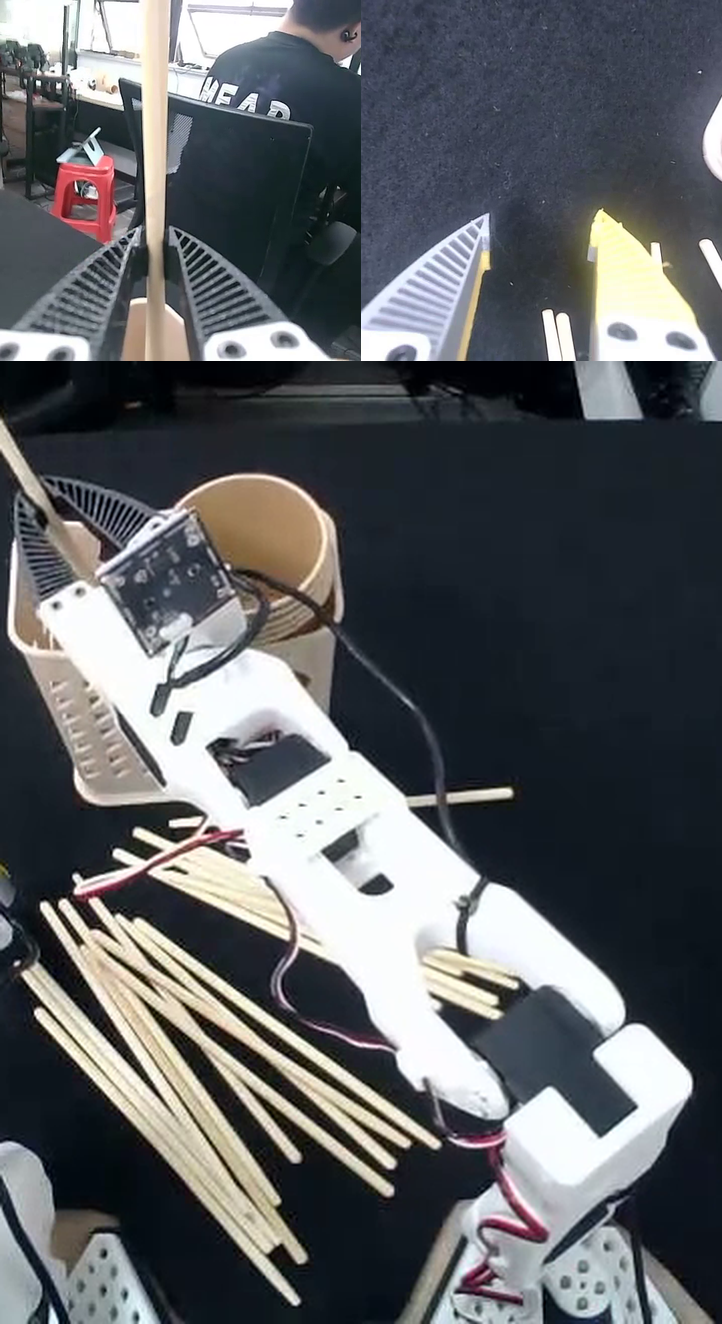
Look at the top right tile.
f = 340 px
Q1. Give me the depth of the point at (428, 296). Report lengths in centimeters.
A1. 8.6 centimeters

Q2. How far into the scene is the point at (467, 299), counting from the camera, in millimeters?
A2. 94 millimeters

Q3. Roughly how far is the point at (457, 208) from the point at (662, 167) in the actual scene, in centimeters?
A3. 9.4 centimeters

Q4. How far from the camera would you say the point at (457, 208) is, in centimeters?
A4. 13.7 centimeters

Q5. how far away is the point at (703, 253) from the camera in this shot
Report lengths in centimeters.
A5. 16.2 centimeters

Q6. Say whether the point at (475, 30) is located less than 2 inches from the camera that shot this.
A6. no

